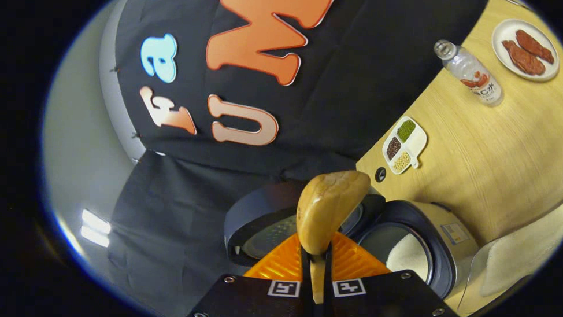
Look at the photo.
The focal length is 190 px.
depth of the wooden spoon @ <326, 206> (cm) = 9.0
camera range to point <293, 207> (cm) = 16.7
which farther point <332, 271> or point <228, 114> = point <228, 114>
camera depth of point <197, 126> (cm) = 74.4
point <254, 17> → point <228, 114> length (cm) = 39.8
